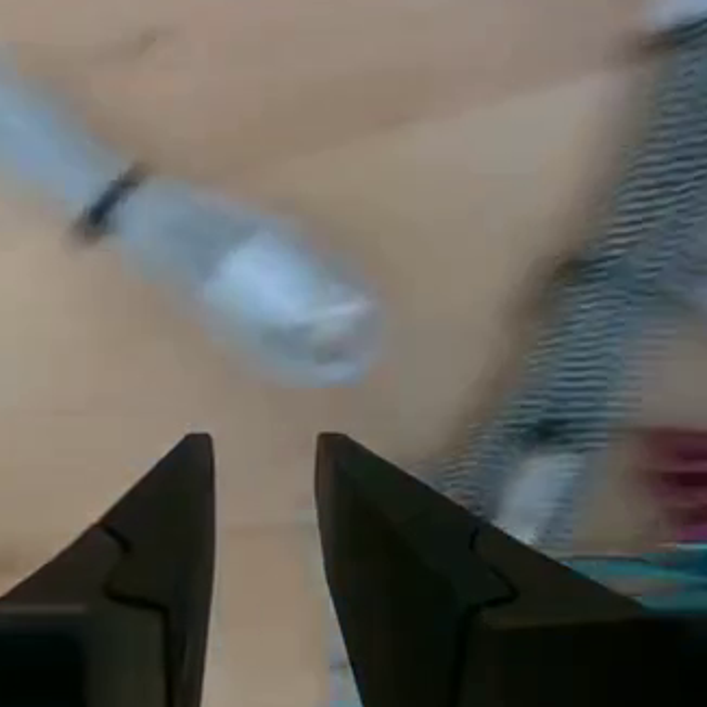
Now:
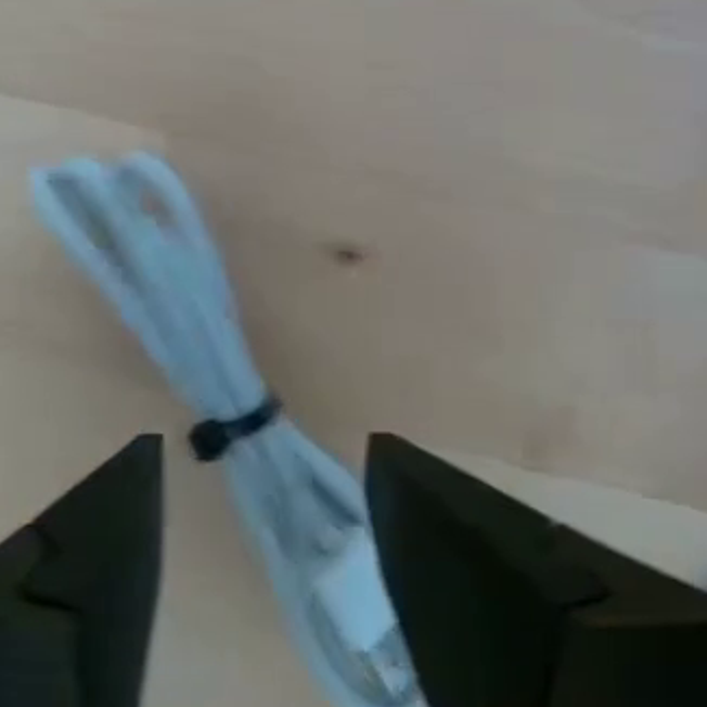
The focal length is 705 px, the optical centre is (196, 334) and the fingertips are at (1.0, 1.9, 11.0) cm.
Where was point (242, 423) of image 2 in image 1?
[111, 195]
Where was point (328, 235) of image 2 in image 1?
[123, 35]
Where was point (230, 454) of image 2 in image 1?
[114, 225]
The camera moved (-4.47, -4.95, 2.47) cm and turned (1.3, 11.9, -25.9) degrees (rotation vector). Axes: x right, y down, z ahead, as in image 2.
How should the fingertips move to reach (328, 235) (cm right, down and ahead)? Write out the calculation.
In image 1: (123, 35)
Lens distortion: small
With the camera's turn undone = (123, 35) rotated by (-1.3, -11.9, 25.9) degrees = (116, 12)
Shift in y = 12 - 235 = -223 px
Pixels from centre = 12 - 334 = -322 px
Depth = (focal length * move down - pixels from centre * move ahead) / shift = (705 * (-4.95) - (-322) * 2.47) / (-223) = (-3489.75 - (-795.34)) / (-223) = -2694.41 / (-223) = 12.1 cm
Right of the camera = (x - centre x) * depth / focal length = (328 - 196) * 12.1 / 705 = 2.3 cm
Down from the camera = (y - centre y) * depth / focal length = (235 - 334) * 12.1 / 705 = -1.7 cm
Offset = (right, down, depth) - fingertips = (2.3, -1.7, 12.1) - (1.0, 1.9, 11.0) = (1.3, -3.6, 1.1) cm
Between the fingers? no
